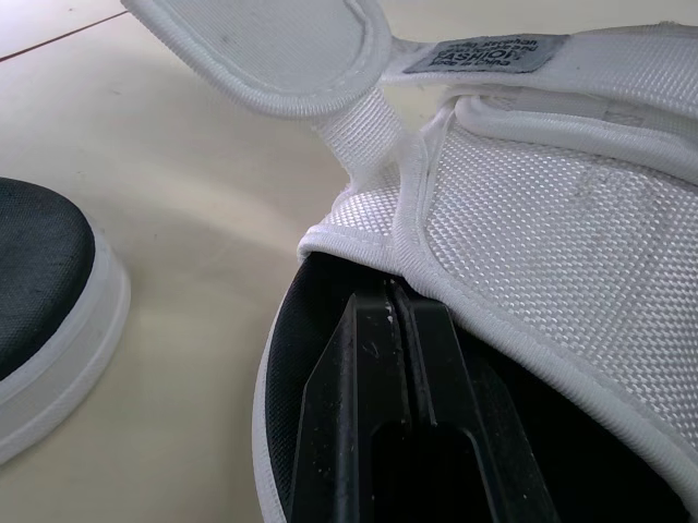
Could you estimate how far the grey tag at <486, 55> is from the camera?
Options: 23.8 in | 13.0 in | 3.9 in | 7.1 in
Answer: 3.9 in
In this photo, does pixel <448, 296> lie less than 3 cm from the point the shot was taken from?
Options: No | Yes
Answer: No
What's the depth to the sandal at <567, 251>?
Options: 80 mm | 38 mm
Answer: 80 mm
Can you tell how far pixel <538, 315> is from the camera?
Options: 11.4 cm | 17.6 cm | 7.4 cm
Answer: 7.4 cm
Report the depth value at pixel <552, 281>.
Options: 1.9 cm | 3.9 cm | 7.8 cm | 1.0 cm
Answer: 7.8 cm
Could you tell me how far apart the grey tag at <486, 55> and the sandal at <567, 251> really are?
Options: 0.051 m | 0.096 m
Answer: 0.051 m
